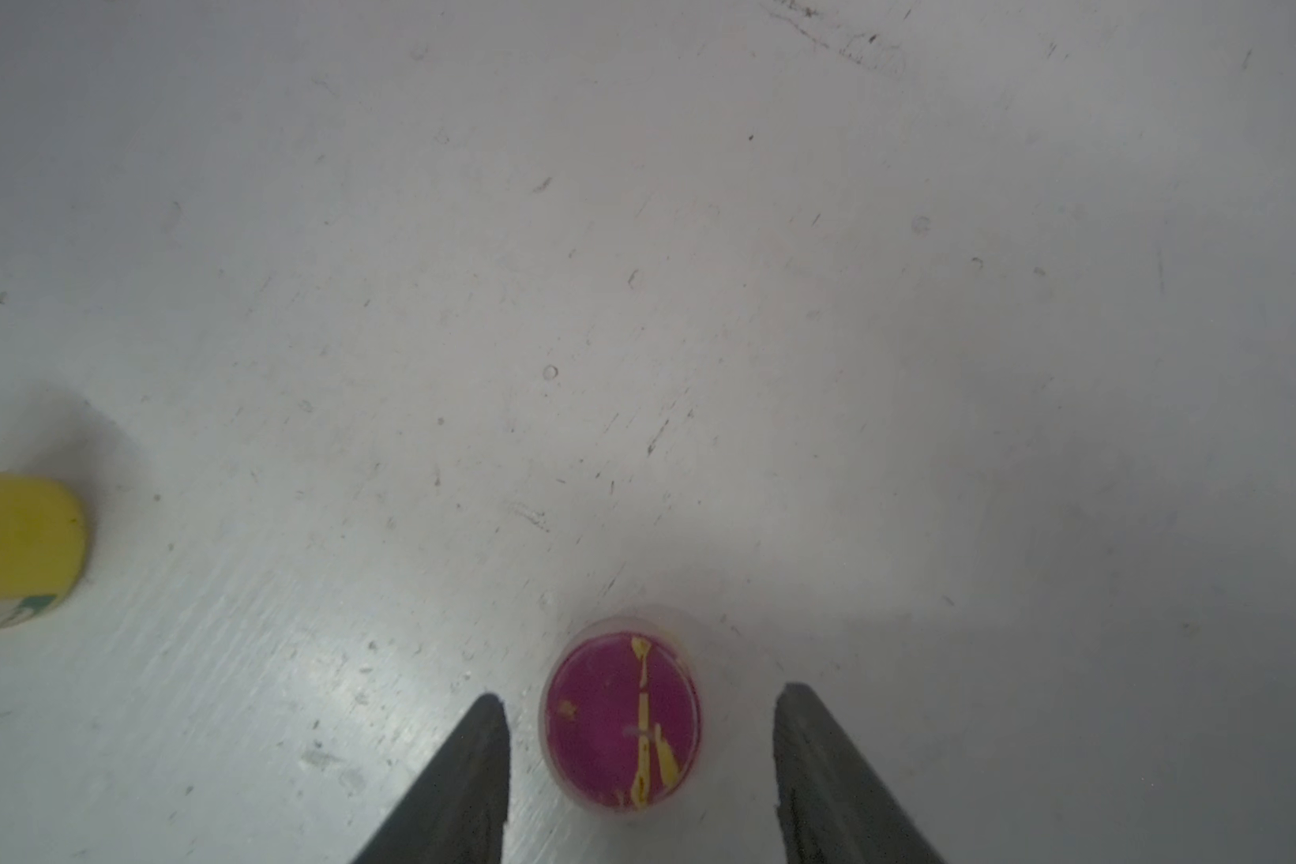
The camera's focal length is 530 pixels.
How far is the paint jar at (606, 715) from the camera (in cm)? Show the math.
Physical size: about 3.2 cm
Edges: (540, 715), (701, 715)
Size in pixels = 701 - 540 = 161 px
Depth = focal length * physical size / size in pixels = 530 * 3.2 / 161 = 10.5 cm
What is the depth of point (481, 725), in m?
0.083
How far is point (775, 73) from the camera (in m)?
0.146
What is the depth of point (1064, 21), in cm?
14.7
